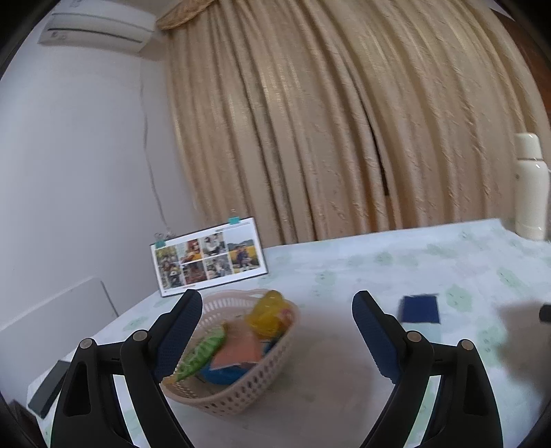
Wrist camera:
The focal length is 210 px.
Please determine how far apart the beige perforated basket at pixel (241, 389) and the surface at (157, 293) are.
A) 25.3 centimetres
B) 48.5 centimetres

B

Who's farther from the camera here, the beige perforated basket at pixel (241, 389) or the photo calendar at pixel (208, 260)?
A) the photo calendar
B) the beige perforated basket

A

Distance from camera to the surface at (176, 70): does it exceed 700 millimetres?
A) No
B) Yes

B

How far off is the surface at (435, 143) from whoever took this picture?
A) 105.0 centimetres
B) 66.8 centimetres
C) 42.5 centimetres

B

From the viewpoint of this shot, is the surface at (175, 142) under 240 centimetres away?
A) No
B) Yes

B

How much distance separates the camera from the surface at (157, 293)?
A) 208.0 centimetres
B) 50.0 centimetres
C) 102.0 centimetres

B

